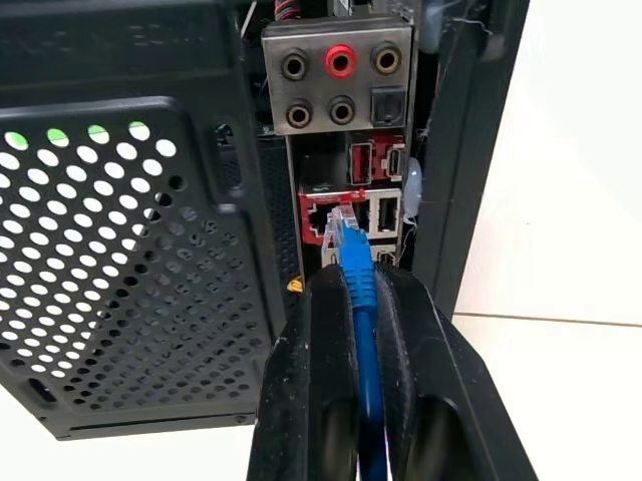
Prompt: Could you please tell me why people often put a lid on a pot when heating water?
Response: A lid keeps the heat in, so the water boils faster.

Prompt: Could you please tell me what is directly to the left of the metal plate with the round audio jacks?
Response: A black perforated panel

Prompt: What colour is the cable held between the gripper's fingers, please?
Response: Blue

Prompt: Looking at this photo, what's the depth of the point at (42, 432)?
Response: About 0.205 m

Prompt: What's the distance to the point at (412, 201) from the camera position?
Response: About 0.125 m

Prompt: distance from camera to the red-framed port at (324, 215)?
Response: About 0.127 m

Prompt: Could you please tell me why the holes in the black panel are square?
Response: The holes in the black panel are actually rounded, not square.

